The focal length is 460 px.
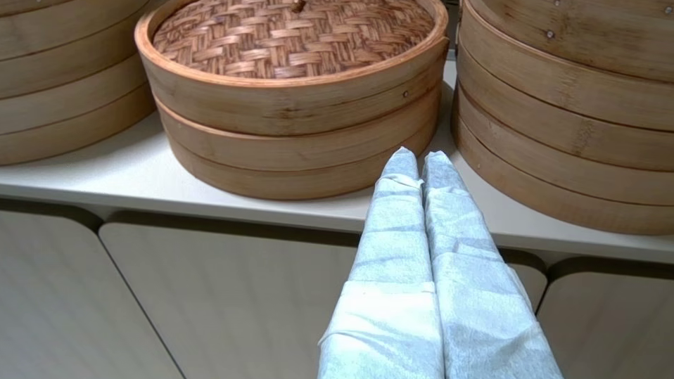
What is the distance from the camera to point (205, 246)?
433mm

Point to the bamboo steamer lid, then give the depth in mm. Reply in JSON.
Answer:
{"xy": [292, 28], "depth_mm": 389}

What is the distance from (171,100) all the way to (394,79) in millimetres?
176

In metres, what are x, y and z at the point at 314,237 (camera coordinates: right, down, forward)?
(-0.019, 0.042, 0.401)

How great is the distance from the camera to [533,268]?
36.6 centimetres

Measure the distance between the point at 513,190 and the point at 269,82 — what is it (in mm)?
211

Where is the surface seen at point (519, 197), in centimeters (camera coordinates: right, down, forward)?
(15.0, 0.6, 36.4)

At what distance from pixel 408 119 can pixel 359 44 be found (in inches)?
2.84

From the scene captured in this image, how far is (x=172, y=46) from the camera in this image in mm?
398

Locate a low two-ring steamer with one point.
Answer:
(294, 152)

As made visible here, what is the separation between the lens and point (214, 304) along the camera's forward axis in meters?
0.498

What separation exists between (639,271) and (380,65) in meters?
0.264

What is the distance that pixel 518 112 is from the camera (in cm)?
32.7

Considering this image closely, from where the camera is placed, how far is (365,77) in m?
0.324

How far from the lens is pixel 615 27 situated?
250mm

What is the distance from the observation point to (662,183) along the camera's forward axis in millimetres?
303

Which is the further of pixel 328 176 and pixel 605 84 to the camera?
pixel 328 176

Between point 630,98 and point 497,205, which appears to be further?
point 497,205
